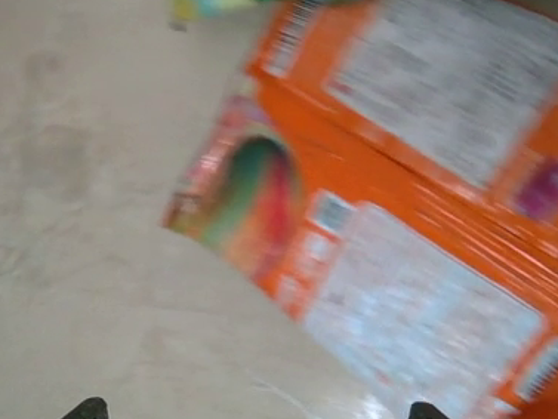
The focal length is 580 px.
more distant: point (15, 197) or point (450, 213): point (15, 197)
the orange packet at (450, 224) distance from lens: 0.171 m
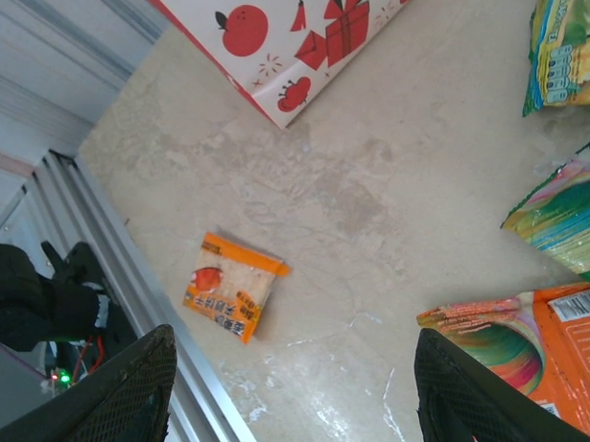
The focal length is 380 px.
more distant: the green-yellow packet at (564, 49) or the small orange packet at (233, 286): the small orange packet
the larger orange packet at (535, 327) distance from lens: 0.220 m
